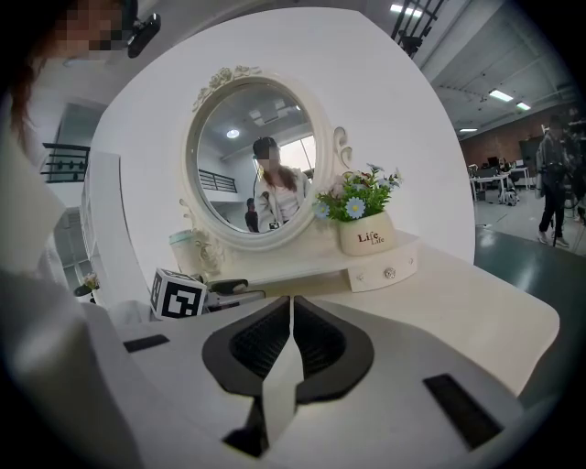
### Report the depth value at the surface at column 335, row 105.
I'd estimate 31.4 cm.

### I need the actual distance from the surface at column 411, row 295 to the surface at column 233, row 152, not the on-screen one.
I get 62.9 cm.

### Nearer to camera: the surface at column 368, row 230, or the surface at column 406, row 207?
Should be the surface at column 368, row 230.

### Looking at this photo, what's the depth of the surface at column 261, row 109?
36.9 cm, roughly.

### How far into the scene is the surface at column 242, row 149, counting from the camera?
Roughly 40.7 cm.

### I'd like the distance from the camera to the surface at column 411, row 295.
21.4 cm from the camera.

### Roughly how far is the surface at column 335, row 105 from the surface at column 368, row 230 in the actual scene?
roughly 37.3 cm

